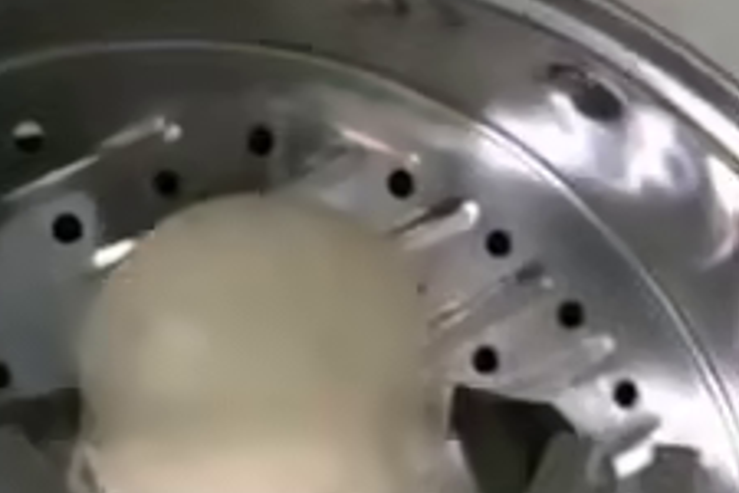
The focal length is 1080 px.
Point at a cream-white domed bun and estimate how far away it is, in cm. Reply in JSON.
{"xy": [261, 405], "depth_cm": 20.1}
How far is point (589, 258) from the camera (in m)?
0.245
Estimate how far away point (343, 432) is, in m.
0.214
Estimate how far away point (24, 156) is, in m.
0.243
